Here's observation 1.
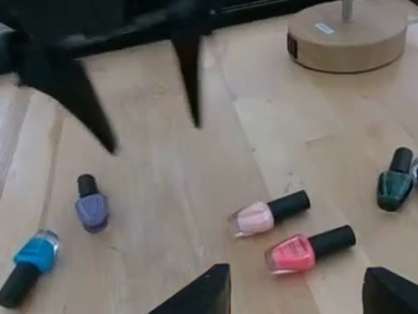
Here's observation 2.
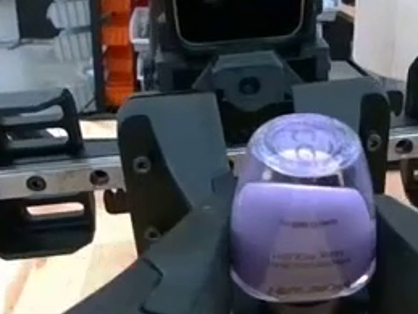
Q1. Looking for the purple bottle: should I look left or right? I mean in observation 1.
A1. left

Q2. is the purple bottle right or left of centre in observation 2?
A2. right

